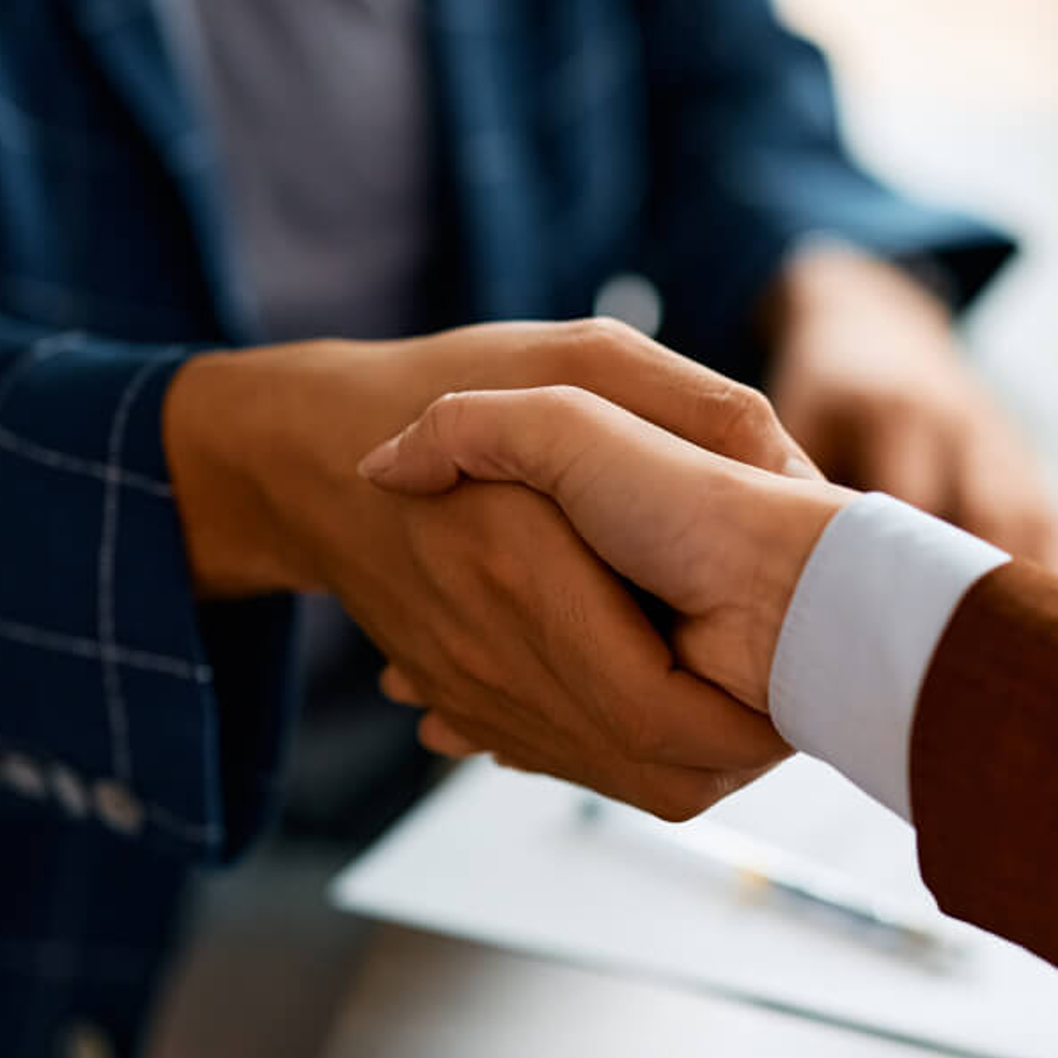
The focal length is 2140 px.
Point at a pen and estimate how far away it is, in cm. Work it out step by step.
Position in the image: (807, 886)
Edge pixels: (587, 798), (959, 950)
Size in the image = √((959 − 587)² + (950 − 798)²) = 402 px
True size ≈ 12.8 cm
Distance from the camera = focal length × true size / size in the image = 2140 × 12.8 / 402 = 68.1 cm
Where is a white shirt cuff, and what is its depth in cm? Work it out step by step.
Position in the image: (869, 638)
Edge pixels: (833, 762), (911, 507)
Size in the image = √((911 − 833)² + (762 − 507)²) = 267 px
True size ≈ 6.7 cm
Distance from the camera = focal length × true size / size in the image = 2140 × 6.7 / 267 = 53.7 cm
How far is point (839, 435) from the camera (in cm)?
90.9
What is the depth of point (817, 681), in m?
0.542
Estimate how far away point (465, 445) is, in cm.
58.8
